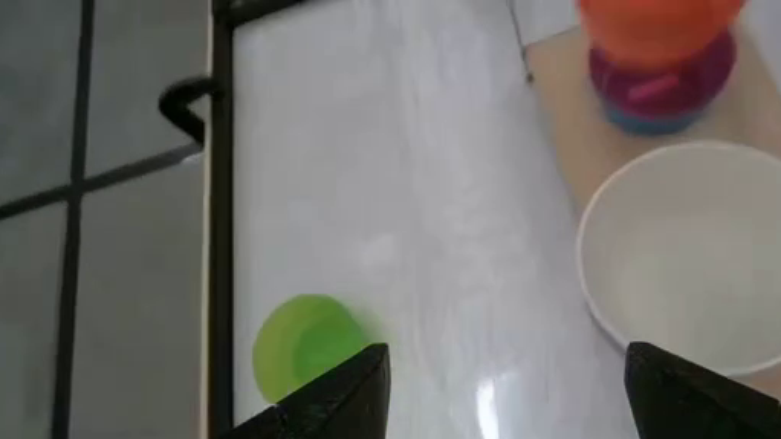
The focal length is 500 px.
Current distance from fingertips to the white bowl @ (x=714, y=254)?
=> about 0.29 m
